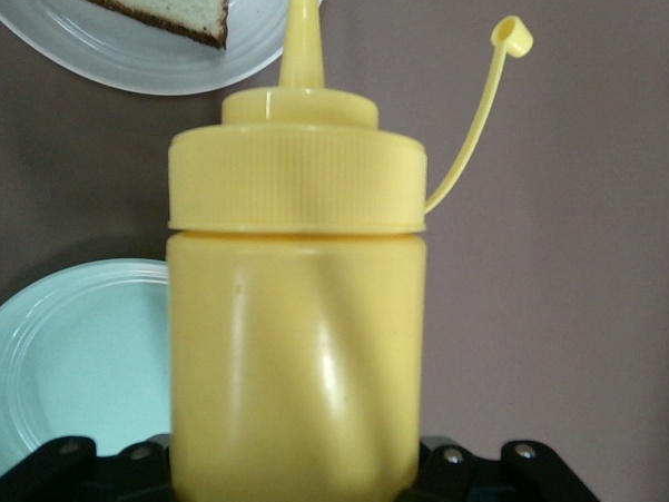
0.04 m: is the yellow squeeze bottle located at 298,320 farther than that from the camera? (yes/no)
Yes
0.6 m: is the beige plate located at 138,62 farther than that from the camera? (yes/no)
No
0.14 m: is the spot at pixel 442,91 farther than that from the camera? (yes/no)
Yes
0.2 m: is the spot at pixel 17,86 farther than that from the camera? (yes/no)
Yes
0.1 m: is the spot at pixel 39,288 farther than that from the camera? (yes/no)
Yes
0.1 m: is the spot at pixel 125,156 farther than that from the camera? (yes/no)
Yes
